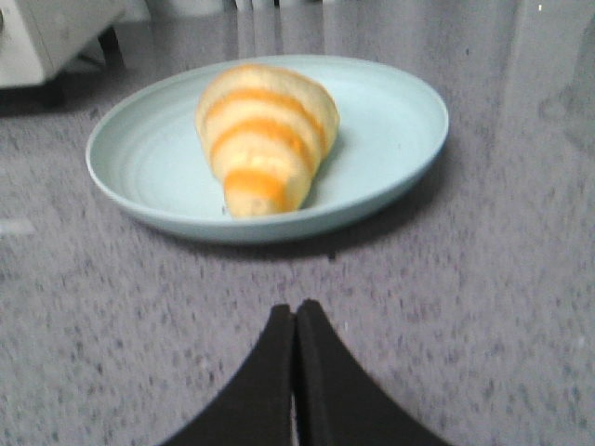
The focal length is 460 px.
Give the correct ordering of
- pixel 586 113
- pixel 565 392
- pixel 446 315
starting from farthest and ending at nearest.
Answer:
pixel 586 113
pixel 446 315
pixel 565 392

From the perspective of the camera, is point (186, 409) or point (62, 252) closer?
point (186, 409)

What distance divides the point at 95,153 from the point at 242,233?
0.366 feet

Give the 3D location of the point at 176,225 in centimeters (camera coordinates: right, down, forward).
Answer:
(-5.1, 0.6, 19.7)

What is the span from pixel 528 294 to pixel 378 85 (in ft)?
0.596

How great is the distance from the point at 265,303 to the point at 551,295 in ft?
0.367

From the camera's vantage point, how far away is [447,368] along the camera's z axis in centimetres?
15.6

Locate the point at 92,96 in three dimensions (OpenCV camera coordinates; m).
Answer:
(-0.168, -0.096, 0.382)

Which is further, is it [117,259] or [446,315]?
[117,259]

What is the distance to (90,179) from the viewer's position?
277 mm

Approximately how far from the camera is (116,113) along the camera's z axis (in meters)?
0.286

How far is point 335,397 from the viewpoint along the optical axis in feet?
0.238

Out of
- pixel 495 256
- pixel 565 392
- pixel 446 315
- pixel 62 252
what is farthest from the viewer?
pixel 62 252

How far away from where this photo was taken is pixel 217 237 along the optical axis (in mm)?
197

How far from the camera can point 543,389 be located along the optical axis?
148mm

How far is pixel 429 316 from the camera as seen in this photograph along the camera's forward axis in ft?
0.573

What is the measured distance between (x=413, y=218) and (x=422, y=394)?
93 millimetres

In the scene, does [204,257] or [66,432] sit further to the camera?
[204,257]

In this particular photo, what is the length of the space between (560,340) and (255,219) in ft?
0.391

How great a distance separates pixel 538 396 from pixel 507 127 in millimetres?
192

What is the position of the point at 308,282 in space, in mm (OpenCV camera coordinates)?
(6, 30, 194)

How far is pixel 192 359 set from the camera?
0.548ft

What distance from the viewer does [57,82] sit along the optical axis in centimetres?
36.0
